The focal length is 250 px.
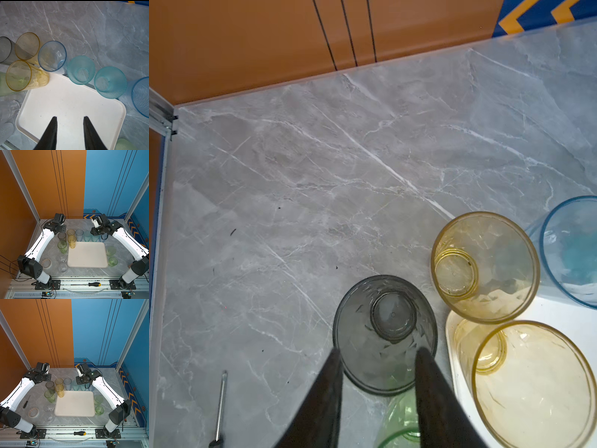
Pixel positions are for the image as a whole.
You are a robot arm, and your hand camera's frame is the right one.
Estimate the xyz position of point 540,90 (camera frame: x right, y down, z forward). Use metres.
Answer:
(0.255, -0.189, 0.370)

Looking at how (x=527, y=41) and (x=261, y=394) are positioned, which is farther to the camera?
(x=527, y=41)

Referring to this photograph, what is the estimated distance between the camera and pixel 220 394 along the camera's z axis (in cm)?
33.9

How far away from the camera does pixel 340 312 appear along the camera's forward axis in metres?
0.208

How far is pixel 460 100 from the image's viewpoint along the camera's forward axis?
15.14 inches

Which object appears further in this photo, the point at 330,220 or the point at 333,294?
the point at 330,220

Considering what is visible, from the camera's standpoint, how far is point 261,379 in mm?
339

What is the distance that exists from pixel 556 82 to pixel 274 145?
45.0cm

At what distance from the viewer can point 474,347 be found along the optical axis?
7.85 inches

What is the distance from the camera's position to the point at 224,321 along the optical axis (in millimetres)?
362

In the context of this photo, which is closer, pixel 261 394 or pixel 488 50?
pixel 261 394

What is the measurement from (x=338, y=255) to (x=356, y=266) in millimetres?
29

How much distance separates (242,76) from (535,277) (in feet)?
1.701

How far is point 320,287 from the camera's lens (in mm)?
354

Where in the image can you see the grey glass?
[385,333]

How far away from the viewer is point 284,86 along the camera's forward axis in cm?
43.6

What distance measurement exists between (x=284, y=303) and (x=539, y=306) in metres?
0.333

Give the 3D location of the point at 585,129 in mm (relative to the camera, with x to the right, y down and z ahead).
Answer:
(304, -128, 349)
